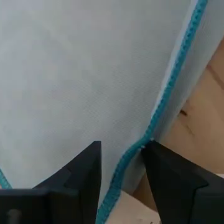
[request] depth from camera for the teal hem @ [151, 124]
I need it in cm.
[reply] 11.0 centimeters
[request] Which way to the teal hem @ [151, 124] from the tool tip, left or right?
[reply] right
[request] What is the up/down distance the TCP must travel in the tool frame to align with the teal hem @ [151, 124] in cm?
[reply] 1.2 centimeters up
